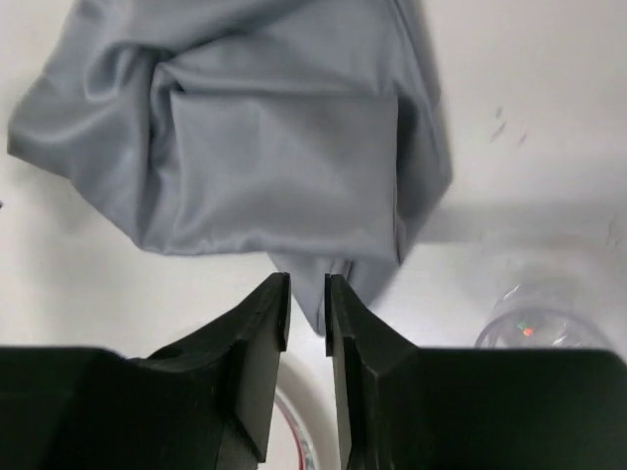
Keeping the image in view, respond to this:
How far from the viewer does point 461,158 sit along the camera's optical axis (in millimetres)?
247

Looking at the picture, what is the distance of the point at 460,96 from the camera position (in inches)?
9.46

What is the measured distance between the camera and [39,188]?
45.8 cm

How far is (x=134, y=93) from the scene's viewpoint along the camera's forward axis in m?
0.32

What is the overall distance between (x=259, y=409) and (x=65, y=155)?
36.9 centimetres

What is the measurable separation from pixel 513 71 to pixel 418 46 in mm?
60

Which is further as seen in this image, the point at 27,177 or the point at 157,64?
the point at 27,177

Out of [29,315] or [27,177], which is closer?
[27,177]

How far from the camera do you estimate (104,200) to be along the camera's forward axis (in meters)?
0.39

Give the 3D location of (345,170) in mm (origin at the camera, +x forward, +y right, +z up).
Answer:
(235, 19, 39)

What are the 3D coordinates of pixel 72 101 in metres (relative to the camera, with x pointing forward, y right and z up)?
(0.373, -0.231, 0.128)

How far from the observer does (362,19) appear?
25.7 cm

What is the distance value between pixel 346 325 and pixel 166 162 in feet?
1.01

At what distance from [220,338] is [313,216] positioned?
6.77 inches

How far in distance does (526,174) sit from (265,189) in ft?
0.57

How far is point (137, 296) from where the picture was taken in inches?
16.24

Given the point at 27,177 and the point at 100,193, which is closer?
the point at 100,193

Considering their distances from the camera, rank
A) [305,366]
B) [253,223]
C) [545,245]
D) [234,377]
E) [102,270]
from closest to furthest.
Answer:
[234,377]
[545,245]
[253,223]
[305,366]
[102,270]

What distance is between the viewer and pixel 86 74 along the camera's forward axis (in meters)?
0.35

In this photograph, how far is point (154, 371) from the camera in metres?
0.04

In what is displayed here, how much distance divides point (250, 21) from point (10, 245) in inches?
17.75

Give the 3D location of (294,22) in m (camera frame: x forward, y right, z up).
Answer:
(0.279, -0.014, 0.154)

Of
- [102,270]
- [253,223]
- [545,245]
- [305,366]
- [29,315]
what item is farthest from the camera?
[29,315]
